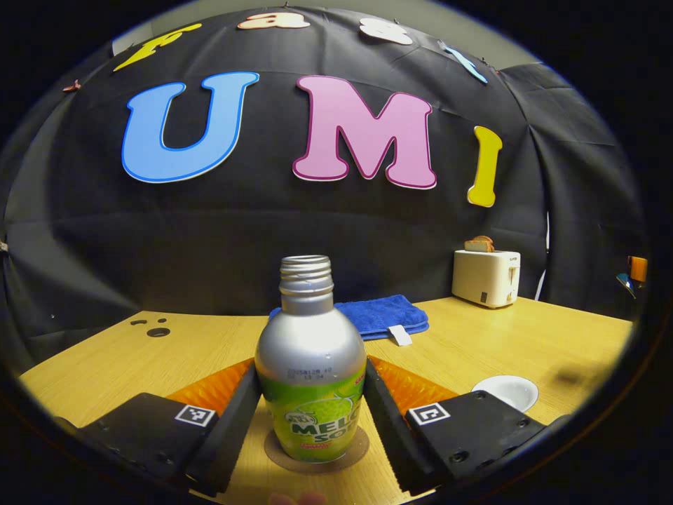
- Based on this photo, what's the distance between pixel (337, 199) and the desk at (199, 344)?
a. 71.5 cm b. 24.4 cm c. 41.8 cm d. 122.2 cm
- c
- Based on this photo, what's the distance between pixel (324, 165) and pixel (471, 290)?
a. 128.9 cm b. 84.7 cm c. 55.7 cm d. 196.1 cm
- c
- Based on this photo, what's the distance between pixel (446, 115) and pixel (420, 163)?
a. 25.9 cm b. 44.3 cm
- a
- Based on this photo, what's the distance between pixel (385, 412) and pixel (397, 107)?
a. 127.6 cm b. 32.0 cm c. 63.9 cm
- c
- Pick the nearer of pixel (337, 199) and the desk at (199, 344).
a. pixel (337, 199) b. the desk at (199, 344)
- b
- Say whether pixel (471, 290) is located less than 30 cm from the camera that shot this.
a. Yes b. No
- b
